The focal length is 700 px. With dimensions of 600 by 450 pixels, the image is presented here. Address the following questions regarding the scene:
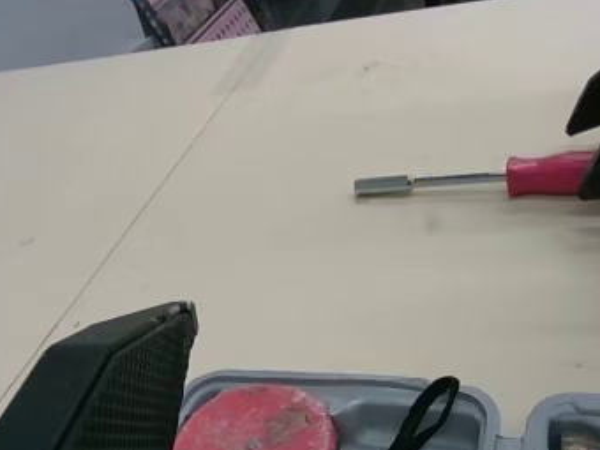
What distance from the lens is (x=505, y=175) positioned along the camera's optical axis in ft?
1.143

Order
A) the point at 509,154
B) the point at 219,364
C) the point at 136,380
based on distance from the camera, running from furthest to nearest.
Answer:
the point at 509,154, the point at 219,364, the point at 136,380

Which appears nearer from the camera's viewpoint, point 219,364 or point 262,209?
point 219,364

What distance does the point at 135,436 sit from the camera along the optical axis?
0.079 metres

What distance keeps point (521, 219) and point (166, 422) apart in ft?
0.871

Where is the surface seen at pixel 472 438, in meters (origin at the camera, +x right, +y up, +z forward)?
(0.057, -0.071, 0.222)

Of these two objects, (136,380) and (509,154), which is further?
(509,154)

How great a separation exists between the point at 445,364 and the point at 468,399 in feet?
0.109

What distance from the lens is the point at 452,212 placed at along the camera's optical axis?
34.5 centimetres

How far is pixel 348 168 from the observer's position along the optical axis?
418 mm

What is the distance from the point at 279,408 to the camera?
0.791ft

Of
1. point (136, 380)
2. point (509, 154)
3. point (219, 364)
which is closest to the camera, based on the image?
point (136, 380)

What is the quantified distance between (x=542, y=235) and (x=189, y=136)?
30.6 centimetres

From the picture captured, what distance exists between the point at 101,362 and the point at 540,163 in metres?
0.300

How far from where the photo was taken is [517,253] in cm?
30.4

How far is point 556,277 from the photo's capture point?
283mm

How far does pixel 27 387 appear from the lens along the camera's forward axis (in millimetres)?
72

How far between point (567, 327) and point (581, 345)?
12 mm

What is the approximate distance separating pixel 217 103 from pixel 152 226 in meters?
0.189

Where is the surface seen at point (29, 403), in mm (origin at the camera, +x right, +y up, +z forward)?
(-26, -18, 70)

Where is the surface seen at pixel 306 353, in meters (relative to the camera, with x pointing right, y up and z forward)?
(0.003, -0.054, 0.289)

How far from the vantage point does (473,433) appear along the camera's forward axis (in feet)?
0.730
